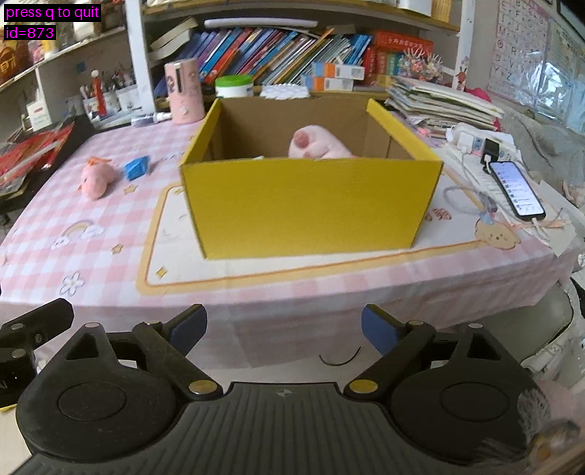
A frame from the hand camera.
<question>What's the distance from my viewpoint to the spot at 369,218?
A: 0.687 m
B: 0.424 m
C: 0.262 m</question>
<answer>C</answer>
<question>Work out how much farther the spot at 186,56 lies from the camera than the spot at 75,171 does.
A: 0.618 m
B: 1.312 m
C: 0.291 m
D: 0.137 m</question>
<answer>D</answer>
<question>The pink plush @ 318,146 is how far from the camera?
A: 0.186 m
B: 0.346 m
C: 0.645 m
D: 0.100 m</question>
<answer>B</answer>
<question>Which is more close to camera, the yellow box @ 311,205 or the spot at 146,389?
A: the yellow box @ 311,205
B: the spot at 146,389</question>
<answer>B</answer>
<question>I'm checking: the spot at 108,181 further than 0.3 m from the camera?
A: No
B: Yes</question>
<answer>B</answer>
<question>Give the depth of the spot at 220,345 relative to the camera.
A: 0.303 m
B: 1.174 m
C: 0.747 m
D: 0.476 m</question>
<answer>A</answer>
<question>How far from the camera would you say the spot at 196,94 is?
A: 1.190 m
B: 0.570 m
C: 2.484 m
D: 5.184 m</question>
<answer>B</answer>
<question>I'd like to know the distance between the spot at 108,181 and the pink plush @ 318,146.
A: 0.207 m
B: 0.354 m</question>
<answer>B</answer>
